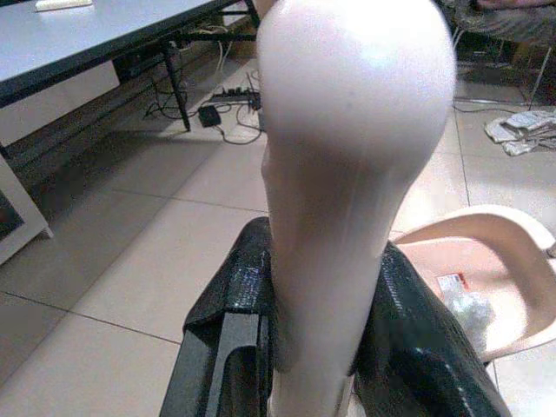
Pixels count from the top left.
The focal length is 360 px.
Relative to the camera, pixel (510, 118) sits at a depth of 1.469m.
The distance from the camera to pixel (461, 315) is 0.561m.
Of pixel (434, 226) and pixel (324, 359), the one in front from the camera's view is pixel (324, 359).
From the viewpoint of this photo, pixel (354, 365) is 0.074m away.
